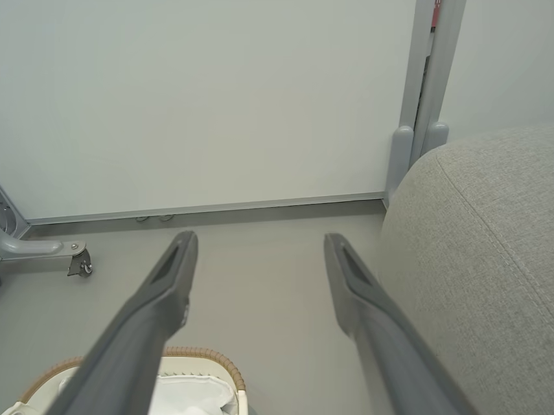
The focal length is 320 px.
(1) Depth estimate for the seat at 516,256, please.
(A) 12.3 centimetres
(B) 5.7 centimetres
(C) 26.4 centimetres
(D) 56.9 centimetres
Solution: C
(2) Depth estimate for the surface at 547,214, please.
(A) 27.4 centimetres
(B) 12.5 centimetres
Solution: A
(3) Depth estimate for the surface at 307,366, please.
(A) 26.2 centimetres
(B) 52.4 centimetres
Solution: B
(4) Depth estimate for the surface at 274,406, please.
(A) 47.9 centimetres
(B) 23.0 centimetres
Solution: A
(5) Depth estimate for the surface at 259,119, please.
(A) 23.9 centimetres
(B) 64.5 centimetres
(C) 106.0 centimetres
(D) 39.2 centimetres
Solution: B
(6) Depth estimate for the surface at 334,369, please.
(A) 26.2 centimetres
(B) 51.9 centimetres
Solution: B
